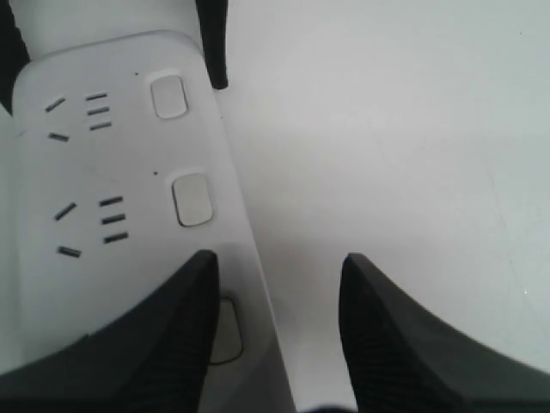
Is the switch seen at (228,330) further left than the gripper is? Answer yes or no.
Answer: yes
